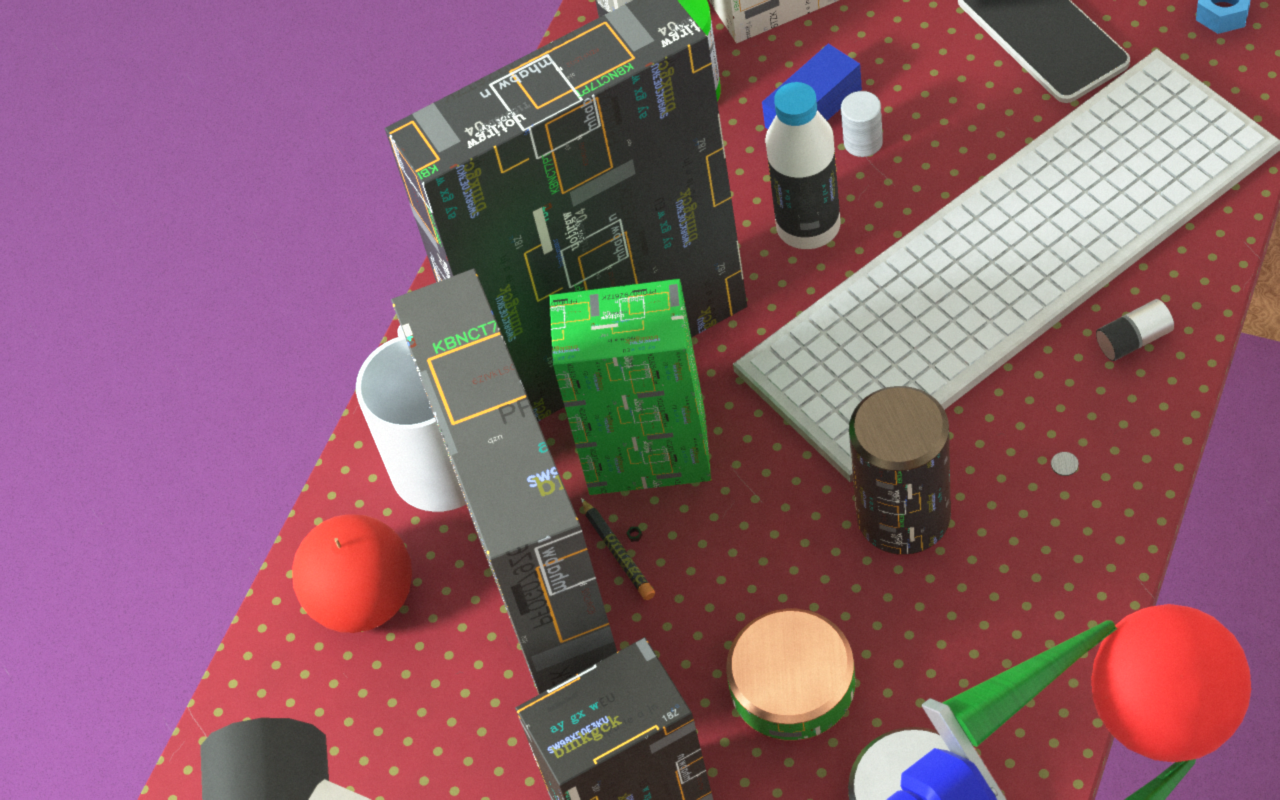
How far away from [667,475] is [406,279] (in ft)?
4.338

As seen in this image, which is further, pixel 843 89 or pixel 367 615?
pixel 843 89

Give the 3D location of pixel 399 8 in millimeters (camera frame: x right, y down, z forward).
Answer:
(-331, -538, 3175)

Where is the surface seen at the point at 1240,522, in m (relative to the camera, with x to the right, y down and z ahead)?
(0.673, 0.137, 2.588)

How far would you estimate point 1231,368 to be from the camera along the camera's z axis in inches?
106.22

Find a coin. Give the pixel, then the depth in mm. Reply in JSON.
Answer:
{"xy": [1064, 464], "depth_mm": 1632}

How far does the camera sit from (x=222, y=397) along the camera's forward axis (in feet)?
9.368

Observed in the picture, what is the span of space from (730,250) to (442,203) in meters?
0.279

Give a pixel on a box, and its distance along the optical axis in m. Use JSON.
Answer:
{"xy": [507, 478], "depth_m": 1.339}

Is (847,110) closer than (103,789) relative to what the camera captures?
Yes

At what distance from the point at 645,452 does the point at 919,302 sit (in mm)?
243

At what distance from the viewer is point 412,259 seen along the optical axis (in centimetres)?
293.6

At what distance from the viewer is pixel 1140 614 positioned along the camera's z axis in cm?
112.2

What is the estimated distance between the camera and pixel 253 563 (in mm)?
2719

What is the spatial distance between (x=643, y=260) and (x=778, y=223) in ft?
0.554

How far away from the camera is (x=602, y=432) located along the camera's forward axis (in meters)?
1.599

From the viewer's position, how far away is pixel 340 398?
2832 mm

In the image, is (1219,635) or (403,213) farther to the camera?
(403,213)

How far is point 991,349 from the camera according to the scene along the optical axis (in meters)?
1.677
